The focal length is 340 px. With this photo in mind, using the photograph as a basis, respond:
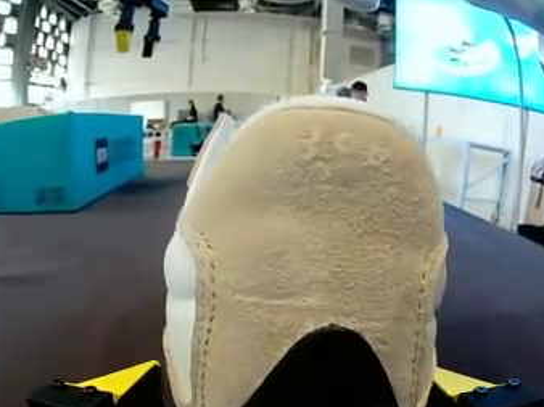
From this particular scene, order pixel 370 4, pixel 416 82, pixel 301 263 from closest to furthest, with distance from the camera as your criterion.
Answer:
pixel 301 263 → pixel 370 4 → pixel 416 82

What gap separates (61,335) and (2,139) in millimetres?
394

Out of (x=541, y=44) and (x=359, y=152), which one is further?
(x=541, y=44)

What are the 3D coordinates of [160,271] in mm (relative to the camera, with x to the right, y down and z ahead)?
(-91, 53, 263)

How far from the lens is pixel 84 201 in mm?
447

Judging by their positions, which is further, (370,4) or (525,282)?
(370,4)

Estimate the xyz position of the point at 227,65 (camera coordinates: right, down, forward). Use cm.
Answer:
(-90.5, -281.7, 647.8)

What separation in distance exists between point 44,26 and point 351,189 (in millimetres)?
7921

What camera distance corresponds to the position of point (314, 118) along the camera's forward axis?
0.063 metres

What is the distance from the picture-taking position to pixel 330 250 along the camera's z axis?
61mm

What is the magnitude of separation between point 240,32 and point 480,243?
703.3 cm

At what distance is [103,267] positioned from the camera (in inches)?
10.21

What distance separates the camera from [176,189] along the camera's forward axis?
59.9 cm

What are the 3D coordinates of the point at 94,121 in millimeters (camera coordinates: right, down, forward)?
(-275, -133, 469)

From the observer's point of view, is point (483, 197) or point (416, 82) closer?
point (416, 82)

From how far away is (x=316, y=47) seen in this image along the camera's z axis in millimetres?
6541

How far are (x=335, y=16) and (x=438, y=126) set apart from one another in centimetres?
349.7

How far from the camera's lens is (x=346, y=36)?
19.874 feet

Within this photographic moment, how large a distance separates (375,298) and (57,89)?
780.2cm

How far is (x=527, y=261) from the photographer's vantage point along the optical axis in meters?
0.314

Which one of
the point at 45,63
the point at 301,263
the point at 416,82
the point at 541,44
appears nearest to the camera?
the point at 301,263

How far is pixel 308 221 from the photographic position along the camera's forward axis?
0.203 feet

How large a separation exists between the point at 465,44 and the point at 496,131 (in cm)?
166.9
